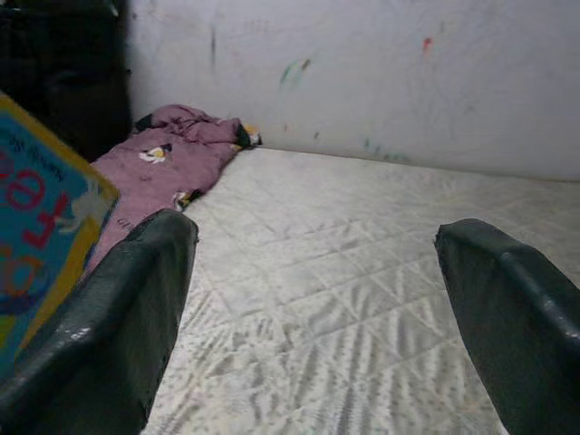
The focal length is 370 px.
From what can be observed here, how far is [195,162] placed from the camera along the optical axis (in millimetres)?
1212

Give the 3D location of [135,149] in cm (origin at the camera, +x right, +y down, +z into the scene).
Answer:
(-53.9, -22.4, 128.9)

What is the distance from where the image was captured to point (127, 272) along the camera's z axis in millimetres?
66

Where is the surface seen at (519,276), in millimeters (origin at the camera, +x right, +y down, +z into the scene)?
(43, 12, 68)

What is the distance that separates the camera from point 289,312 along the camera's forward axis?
67.1cm

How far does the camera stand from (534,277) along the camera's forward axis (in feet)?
0.220

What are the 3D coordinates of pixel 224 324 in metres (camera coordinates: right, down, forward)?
(-0.114, 0.193, 0.644)

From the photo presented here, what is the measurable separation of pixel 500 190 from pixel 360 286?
0.685m

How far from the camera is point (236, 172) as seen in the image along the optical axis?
4.065 ft

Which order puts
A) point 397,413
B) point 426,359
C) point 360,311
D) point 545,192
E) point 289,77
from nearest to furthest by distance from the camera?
1. point 397,413
2. point 426,359
3. point 360,311
4. point 545,192
5. point 289,77

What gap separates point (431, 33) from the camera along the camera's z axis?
1147 mm

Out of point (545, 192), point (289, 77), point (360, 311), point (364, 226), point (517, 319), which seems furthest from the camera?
point (289, 77)

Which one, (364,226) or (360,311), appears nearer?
(360,311)

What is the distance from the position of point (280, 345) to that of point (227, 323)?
10.5 centimetres

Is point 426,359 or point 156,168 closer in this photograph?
point 426,359

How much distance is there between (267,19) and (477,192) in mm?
897

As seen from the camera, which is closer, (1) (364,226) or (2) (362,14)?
(1) (364,226)

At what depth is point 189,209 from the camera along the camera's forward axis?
1.014 meters

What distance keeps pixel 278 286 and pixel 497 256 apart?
67.4 centimetres

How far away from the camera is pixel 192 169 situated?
1172 mm

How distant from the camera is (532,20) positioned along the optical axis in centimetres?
105.4

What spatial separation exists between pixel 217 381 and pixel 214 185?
27.52 inches

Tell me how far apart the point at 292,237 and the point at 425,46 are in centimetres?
77.6
